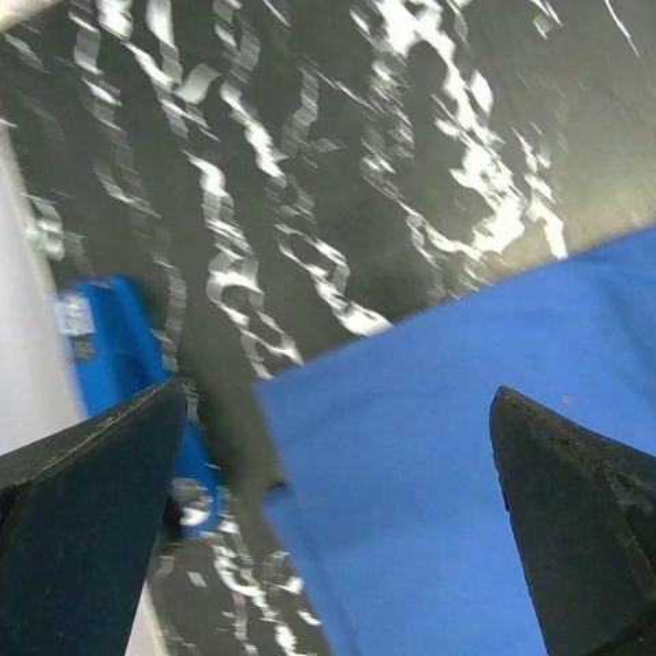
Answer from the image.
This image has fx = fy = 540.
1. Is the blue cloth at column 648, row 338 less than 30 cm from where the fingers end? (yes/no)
yes
